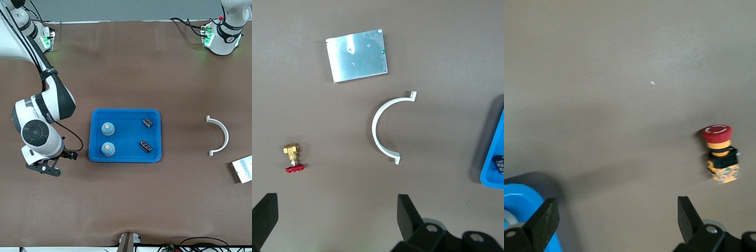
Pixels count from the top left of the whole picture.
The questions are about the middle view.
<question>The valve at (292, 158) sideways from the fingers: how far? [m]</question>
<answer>Left by 0.146m</answer>
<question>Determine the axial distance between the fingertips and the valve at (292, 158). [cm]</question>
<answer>38.0cm</answer>
